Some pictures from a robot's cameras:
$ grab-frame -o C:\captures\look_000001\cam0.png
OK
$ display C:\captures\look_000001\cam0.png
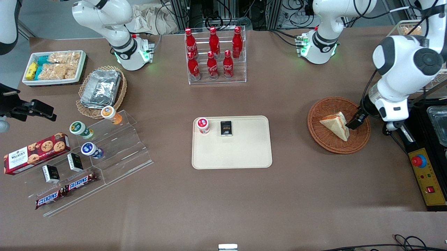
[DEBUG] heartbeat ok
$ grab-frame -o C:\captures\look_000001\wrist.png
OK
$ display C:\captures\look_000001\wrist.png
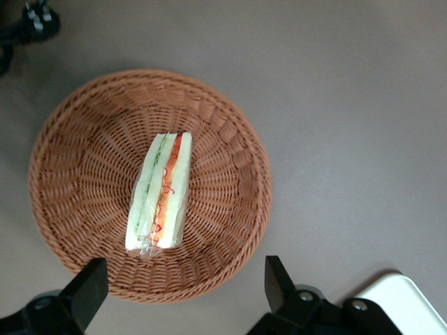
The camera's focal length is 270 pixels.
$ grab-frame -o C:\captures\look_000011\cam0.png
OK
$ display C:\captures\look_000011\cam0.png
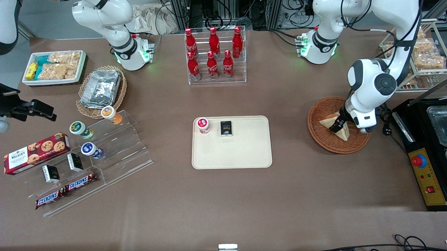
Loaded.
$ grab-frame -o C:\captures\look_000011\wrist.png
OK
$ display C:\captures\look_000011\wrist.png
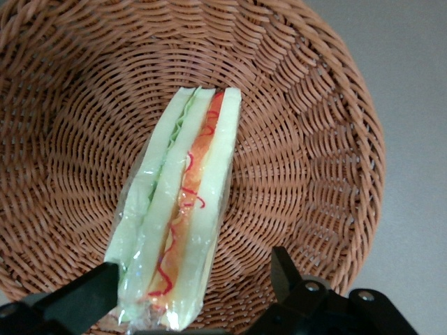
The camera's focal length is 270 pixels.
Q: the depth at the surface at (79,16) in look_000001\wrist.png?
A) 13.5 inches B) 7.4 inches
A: A) 13.5 inches
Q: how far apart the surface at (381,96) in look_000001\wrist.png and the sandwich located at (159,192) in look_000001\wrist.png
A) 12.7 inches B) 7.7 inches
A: A) 12.7 inches
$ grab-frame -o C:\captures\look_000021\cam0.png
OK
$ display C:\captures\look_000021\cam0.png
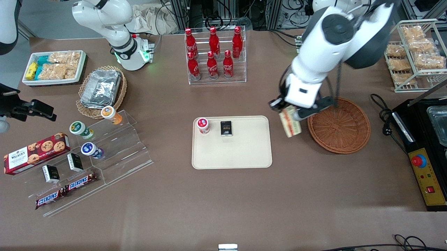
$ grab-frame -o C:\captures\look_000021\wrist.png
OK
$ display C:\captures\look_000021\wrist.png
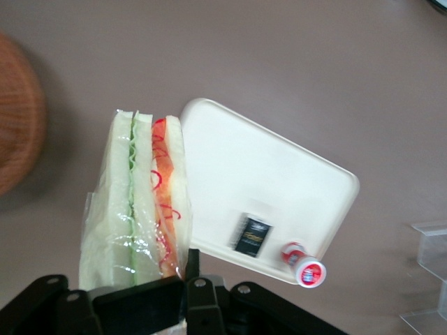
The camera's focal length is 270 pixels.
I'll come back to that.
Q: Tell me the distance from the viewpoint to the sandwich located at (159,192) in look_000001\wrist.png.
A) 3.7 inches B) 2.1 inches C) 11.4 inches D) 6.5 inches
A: C) 11.4 inches
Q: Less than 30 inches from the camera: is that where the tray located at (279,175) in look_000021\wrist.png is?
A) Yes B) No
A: A) Yes
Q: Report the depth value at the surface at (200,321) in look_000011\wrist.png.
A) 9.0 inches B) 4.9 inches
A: A) 9.0 inches
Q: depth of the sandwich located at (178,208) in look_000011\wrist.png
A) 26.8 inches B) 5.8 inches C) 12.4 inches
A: B) 5.8 inches
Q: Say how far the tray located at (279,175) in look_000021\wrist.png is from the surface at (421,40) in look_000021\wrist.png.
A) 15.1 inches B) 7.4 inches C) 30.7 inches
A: A) 15.1 inches
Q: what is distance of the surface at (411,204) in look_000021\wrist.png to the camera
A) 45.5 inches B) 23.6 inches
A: B) 23.6 inches
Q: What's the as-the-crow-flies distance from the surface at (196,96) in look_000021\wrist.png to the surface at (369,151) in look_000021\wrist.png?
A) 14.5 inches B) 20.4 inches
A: A) 14.5 inches
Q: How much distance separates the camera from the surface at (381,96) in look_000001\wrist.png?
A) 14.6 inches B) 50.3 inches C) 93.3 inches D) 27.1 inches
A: A) 14.6 inches
